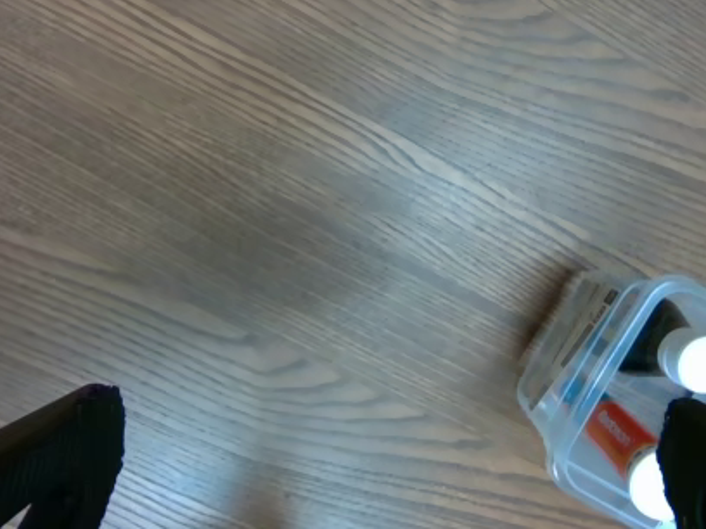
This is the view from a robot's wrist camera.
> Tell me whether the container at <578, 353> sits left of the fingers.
No.
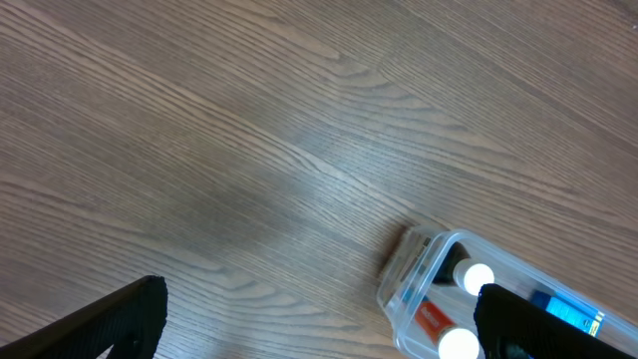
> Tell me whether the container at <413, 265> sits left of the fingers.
No.
